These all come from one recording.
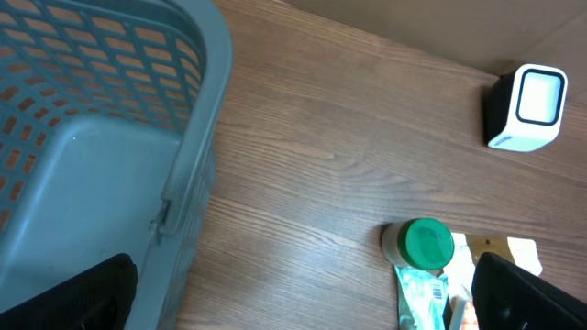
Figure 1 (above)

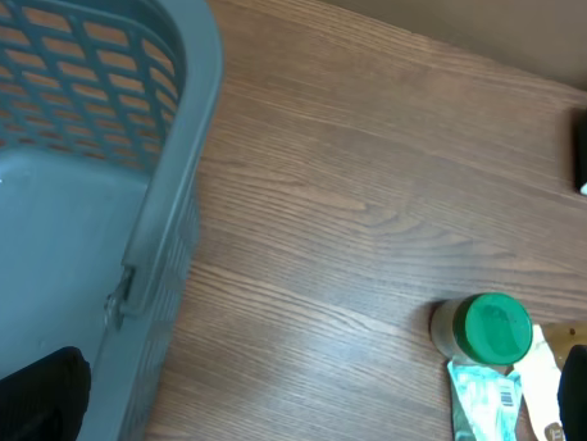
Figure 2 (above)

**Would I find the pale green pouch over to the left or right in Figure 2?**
right

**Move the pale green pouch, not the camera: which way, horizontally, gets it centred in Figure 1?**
left

